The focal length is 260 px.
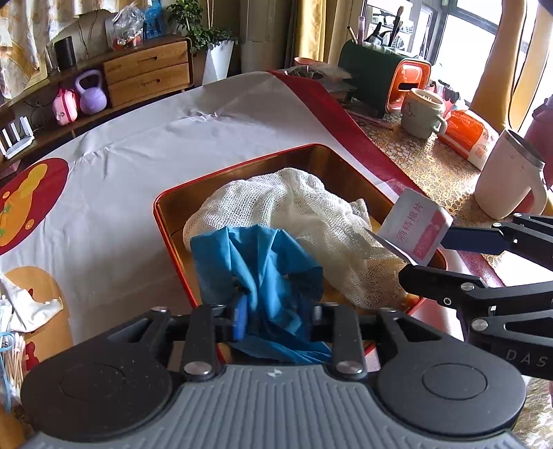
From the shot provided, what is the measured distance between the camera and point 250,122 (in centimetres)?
40.6

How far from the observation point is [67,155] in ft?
1.128

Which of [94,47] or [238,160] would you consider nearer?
[238,160]

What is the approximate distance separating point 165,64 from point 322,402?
64.68 inches

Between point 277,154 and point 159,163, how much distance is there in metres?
0.185

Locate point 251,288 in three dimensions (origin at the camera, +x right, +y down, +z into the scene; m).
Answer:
(-0.012, 0.031, 0.136)

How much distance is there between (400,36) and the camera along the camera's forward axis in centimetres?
145.6

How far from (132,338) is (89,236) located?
0.243 m

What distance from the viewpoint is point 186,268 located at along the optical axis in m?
0.223

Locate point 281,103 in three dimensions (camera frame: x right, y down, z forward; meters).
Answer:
(0.012, -0.213, 0.399)

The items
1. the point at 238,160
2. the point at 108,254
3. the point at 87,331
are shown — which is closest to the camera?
the point at 87,331

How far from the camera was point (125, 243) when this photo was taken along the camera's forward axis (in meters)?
0.244

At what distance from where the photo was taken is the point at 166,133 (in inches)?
14.84

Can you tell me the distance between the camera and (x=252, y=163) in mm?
233

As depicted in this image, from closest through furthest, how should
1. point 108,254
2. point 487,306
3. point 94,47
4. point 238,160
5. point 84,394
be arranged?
point 84,394 → point 487,306 → point 108,254 → point 238,160 → point 94,47

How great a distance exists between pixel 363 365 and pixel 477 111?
44.42 inches

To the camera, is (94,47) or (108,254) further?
(94,47)

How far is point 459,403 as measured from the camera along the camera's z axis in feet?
0.125

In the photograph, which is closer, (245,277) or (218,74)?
(245,277)

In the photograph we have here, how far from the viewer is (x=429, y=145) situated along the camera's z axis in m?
0.436

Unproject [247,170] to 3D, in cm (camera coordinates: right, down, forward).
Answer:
(-2.5, -5.5, 23.5)

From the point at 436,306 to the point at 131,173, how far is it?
1.331 feet

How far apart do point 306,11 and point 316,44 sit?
0.784ft
